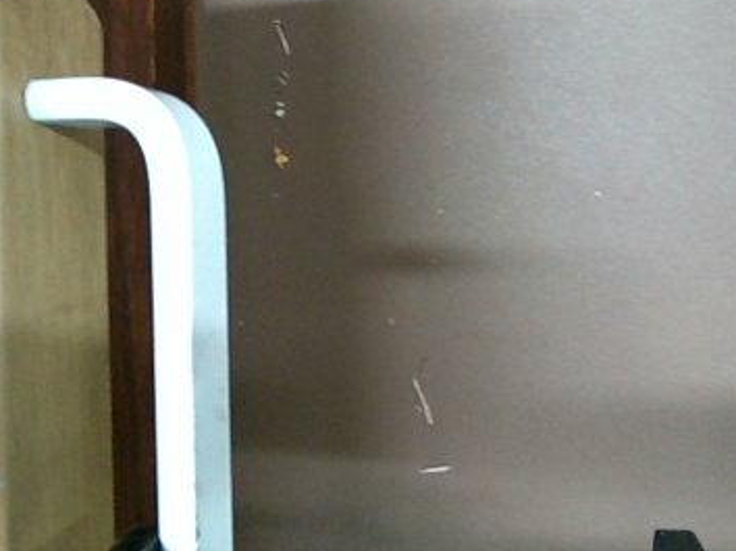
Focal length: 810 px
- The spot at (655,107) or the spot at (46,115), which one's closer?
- Closer: the spot at (46,115)
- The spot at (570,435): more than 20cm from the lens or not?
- yes
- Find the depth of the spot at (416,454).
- Close to 29.1cm.
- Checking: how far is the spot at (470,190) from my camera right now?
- Around 27.7cm.
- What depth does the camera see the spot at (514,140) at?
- 27.0cm from the camera.
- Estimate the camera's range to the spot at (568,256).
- 26.5cm.
